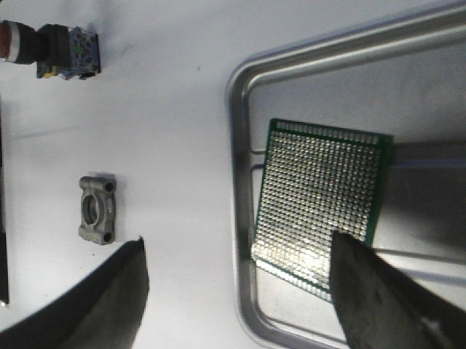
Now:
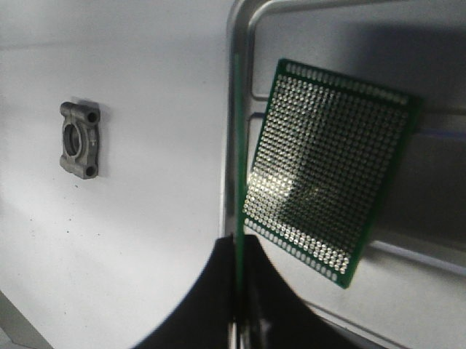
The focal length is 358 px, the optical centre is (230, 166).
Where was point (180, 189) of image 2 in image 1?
[194, 243]
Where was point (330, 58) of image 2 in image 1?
[312, 114]
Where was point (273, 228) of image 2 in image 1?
[283, 266]
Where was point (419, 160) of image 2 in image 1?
[396, 187]
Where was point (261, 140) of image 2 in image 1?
[263, 187]
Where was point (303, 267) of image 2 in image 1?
[316, 301]
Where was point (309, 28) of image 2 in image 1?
[291, 93]
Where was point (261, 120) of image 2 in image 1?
[261, 170]
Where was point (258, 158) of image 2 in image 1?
[262, 204]
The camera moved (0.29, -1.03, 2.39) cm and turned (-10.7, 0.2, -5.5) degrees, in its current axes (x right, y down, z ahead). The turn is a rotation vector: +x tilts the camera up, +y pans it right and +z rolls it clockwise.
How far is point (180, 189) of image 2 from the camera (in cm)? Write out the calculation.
Match in image 1: (194, 243)
Lens distortion: small
With the camera's turn undone = (194, 243) rotated by (10.7, -0.2, 5.5) degrees = (190, 171)
Disparity in y = 171 - 189 = -18 px
Pixels from centre = 171 - 166 = 5 px
Depth = (focal length * move down - pixels from centre * move ahead) / disparity = (358 * (-1.03) - 5 * 2.39) / (-18) = (-368.74 - 11.95) / (-18) = -380.69 / (-18) = 21.1 cm
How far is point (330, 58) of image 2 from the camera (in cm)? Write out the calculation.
Match in image 1: (312, 114)
Lens distortion: small
With the camera's turn undone = (312, 114) rotated by (10.7, -0.2, 5.5) degrees = (322, 52)
Disparity in x = 322 - 330 = -8 px, too small to triangulate
Depth by eye: about 14.0 cm
